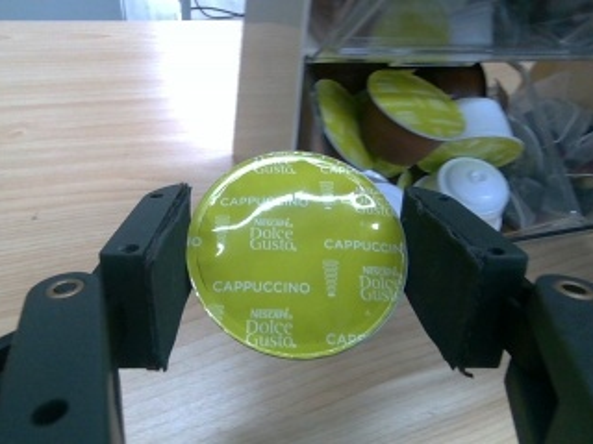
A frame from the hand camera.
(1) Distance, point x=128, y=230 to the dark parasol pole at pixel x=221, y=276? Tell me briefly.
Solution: This photo doesn't show any dark parasol pole.
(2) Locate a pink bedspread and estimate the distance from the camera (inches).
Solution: I don't see any pink bedspread in this image.
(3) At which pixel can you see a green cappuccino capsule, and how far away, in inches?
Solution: x=297, y=254, 3.4 inches
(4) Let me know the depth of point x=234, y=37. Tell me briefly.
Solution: Roughly 17.7 inches from the viewpoint.
